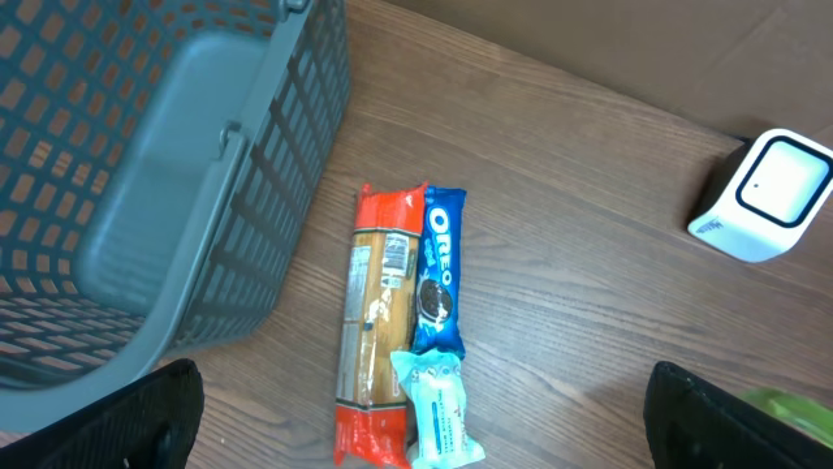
**Question:** How far ahead, along the approach direction, is the orange cracker pack at (378, 330) from the gripper fingers? Answer in a sentence.
**Answer:** The orange cracker pack at (378, 330) is 27.3 cm ahead.

**Question:** Horizontally speaking, is the orange cracker pack at (378, 330) right of the tool tip? Return a boolean.
**Answer:** False

**Question:** What's the sideways correction so the jaws line up with the blue Oreo pack at (437, 265)? Tell me briefly.
**Answer:** 2.2 cm to the right, approximately.

**Question:** Determine the axial distance between the fingertips and the blue Oreo pack at (437, 265). Tell me briefly.
**Answer:** 33.1 cm from the fingertips.

